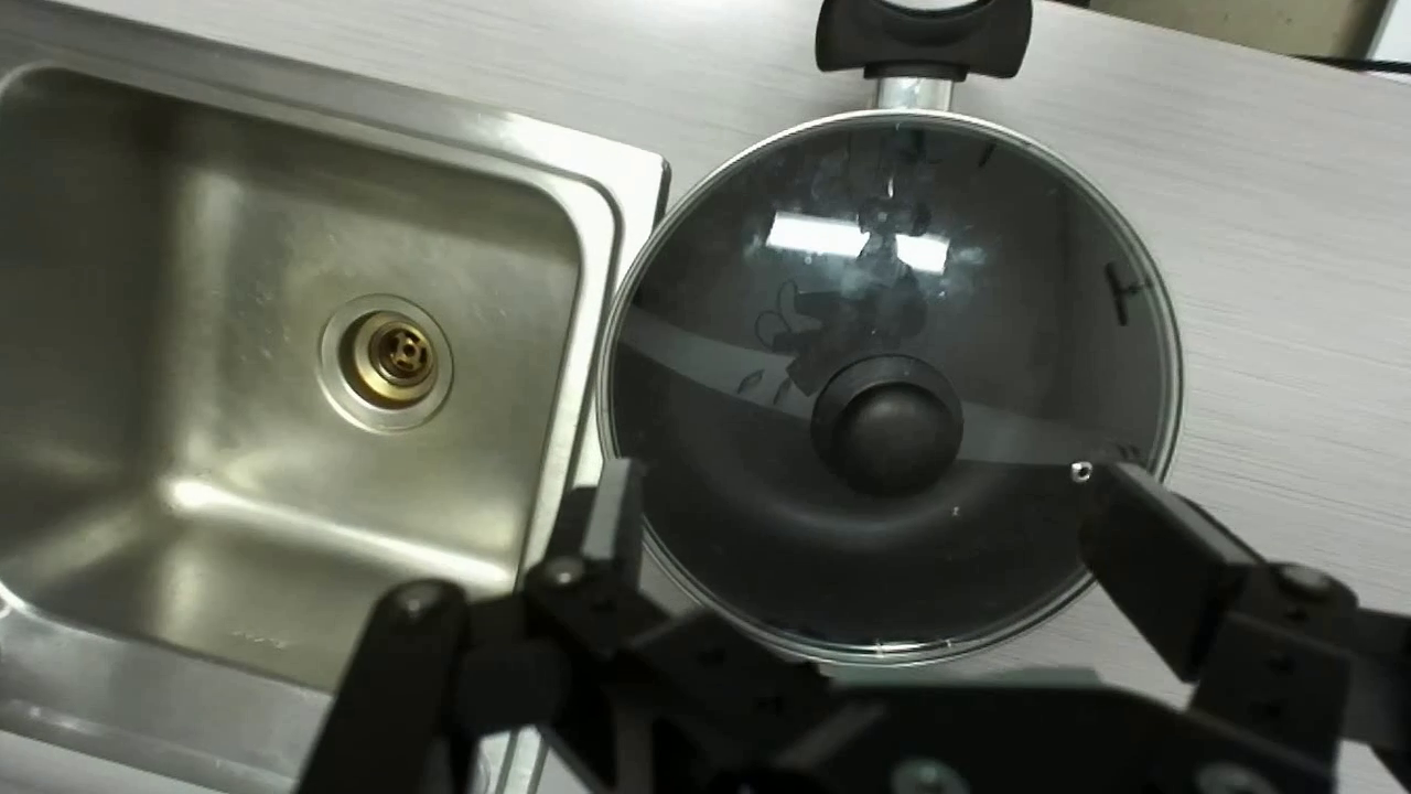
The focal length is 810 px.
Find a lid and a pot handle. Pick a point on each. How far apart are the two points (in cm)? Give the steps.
Lid: pixel (750, 529), depth ≈ 39.1 cm
Pot handle: pixel (923, 44), depth ≈ 31.6 cm
Difference across the image ≈ 21.2 cm
Depth difference = 39.1 - 31.6 = 7.5 cm
Distance = √(difference across the image² + depth difference²) = √(21.2² + 7.5²) = 22.5 cm
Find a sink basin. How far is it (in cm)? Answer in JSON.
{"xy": [219, 365], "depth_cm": 71.8}
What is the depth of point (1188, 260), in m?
0.428
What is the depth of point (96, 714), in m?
0.600
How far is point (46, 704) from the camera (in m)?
0.602
